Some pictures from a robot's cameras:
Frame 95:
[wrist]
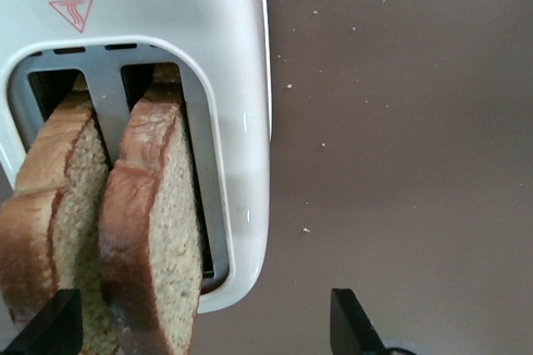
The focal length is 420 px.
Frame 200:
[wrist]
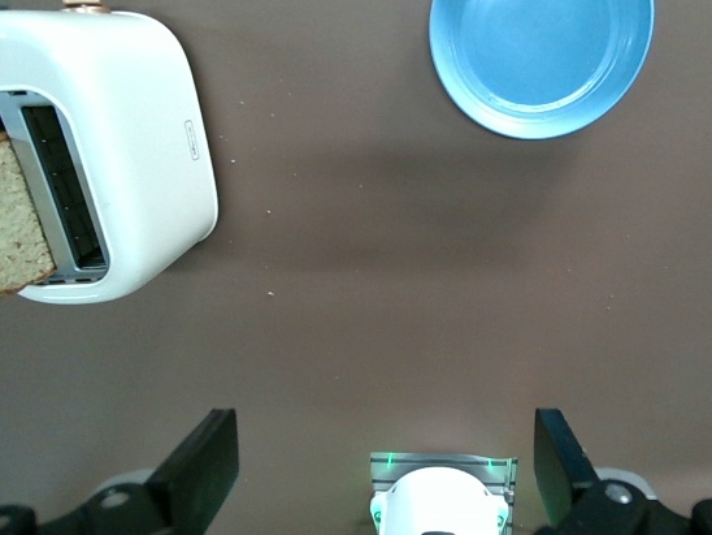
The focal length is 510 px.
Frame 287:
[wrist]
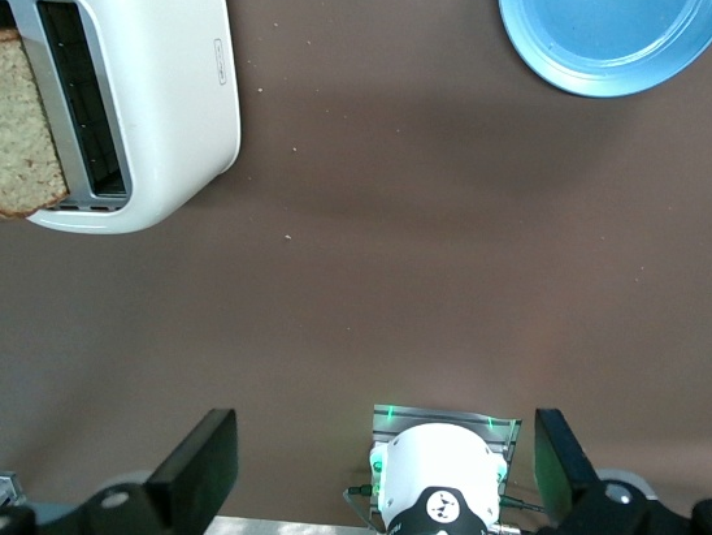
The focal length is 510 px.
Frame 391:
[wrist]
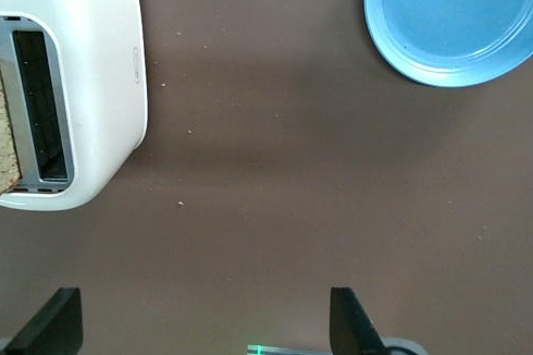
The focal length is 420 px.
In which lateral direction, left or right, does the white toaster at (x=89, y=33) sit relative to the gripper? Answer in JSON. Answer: {"value": "left"}
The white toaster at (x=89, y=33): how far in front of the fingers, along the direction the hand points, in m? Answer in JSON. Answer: {"value_m": 0.178}
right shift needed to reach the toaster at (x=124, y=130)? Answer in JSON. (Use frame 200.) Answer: {"value": false}
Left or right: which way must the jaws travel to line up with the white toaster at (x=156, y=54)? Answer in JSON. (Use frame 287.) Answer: {"value": "left"}
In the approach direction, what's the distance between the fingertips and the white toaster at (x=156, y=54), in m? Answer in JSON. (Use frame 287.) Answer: {"value_m": 0.182}
